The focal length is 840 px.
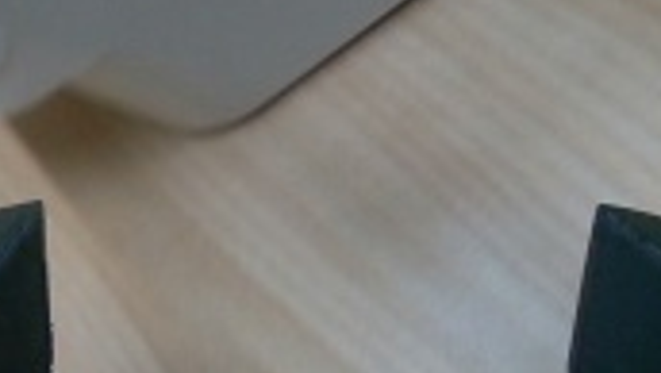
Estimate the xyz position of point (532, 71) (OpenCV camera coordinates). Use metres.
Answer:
(0.040, -0.023, 0.176)

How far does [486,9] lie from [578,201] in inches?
2.09

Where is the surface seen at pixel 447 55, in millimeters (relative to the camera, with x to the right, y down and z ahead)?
(24, -27, 181)

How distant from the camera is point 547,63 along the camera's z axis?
0.581 feet

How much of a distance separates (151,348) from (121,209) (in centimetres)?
3.2

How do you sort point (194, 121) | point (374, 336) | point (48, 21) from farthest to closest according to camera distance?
point (194, 121) > point (374, 336) > point (48, 21)

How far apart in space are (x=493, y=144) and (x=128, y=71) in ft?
0.232

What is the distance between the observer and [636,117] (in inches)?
6.58

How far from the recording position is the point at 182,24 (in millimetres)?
141

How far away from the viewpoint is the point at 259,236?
0.512 ft

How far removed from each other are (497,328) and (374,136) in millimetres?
47

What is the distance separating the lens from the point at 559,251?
0.494ft

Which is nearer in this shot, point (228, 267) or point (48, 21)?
point (48, 21)

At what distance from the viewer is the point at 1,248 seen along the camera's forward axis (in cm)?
8.3

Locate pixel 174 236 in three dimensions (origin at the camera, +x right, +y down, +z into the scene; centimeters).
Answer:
(-3.0, 1.0, 15.7)

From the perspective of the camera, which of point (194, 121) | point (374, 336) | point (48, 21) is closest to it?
point (48, 21)

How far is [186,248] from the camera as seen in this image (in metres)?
0.156

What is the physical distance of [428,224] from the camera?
0.155m

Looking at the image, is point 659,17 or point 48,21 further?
point 659,17

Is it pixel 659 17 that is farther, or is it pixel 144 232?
pixel 659 17

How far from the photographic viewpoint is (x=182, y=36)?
143 millimetres

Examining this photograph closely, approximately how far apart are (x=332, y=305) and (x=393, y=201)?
0.025 metres

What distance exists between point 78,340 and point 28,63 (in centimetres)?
5.1
